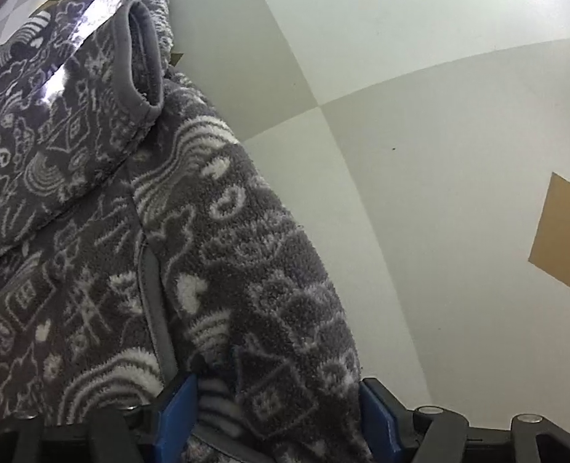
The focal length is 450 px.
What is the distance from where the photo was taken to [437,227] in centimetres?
16.2

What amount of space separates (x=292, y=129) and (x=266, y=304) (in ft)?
0.311

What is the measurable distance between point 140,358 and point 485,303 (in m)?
0.124

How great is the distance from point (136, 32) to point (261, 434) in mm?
214

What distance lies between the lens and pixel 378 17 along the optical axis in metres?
0.216

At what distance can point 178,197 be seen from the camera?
0.570 feet

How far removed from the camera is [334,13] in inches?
8.96

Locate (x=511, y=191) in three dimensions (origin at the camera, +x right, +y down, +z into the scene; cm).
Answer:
(8.4, -1.7, 15.7)

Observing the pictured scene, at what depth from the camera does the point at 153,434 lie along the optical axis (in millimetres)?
84

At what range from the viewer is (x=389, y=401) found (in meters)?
0.102

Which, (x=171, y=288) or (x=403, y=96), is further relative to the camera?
(x=403, y=96)

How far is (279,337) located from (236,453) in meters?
0.038

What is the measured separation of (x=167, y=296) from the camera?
16.1 centimetres

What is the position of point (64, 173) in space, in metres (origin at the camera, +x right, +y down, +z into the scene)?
(-0.119, -0.034, 0.228)

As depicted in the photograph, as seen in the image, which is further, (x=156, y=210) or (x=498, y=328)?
(x=156, y=210)

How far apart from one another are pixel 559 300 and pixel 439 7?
157mm

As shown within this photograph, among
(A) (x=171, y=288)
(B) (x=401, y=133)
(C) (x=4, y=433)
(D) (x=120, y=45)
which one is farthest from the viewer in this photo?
(D) (x=120, y=45)

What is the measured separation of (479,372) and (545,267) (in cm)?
4.4

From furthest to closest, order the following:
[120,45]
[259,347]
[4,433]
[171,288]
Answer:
[120,45] → [171,288] → [259,347] → [4,433]

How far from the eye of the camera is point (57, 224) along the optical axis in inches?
8.66

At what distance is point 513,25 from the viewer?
18.8cm

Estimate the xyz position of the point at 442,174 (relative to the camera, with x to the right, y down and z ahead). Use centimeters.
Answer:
(6.1, -2.3, 16.9)

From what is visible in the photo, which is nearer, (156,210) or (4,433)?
(4,433)
